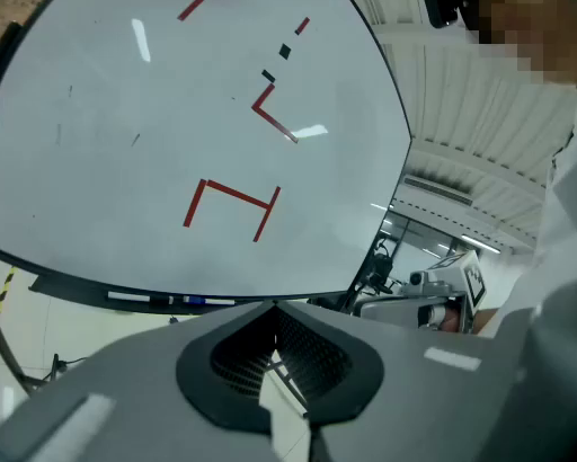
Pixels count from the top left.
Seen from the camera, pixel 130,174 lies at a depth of 16.5 centimetres.
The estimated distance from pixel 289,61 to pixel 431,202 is 429.1 centimetres.
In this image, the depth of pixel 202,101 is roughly 18.5 centimetres.
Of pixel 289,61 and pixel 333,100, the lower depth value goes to pixel 289,61.
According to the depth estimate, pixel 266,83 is 22.8 centimetres from the camera.
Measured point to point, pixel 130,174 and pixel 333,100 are 42.5 centimetres apart.
